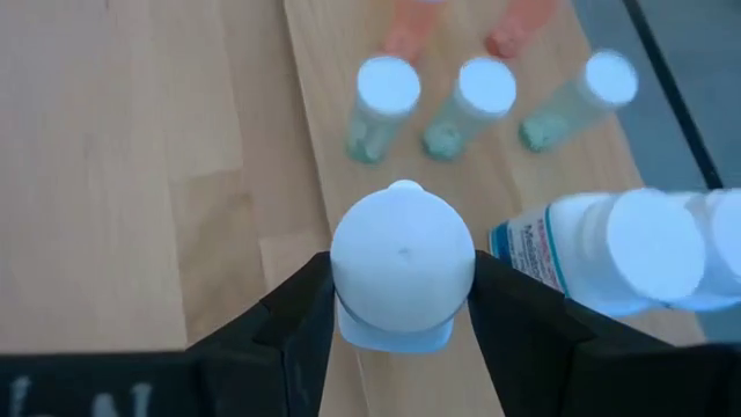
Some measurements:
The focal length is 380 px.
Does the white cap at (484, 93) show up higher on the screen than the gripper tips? yep
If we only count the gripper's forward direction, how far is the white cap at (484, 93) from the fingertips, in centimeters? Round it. 7 cm
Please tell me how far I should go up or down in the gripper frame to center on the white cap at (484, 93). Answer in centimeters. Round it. up 5 cm
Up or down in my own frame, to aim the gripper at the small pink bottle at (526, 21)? up
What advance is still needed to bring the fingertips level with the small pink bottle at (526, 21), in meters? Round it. 0.14 m
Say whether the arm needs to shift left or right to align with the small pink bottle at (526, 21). right
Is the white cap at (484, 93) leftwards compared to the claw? nope
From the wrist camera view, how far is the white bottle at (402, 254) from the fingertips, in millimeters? 10 mm
